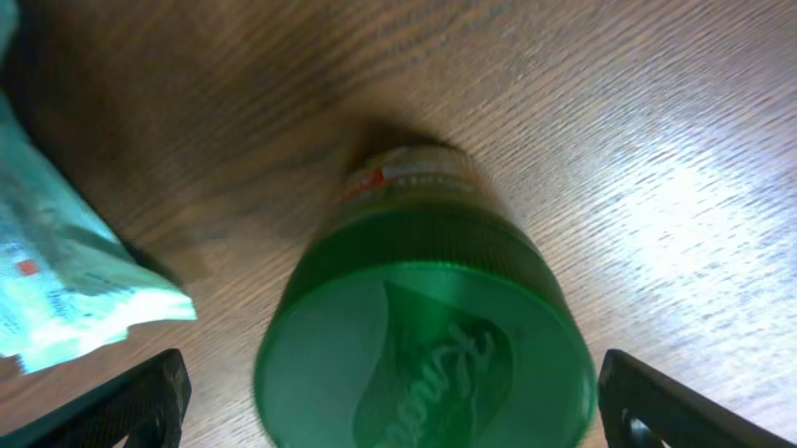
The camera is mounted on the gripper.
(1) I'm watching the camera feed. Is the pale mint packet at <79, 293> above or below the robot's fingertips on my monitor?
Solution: above
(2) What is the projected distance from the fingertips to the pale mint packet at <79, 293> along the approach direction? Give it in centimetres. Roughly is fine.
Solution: 4 centimetres
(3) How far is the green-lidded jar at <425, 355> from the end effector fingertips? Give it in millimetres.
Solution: 26 millimetres
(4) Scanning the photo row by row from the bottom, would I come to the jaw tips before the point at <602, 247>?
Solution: yes
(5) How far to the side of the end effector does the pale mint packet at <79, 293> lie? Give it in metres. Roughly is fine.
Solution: 0.11 metres to the left
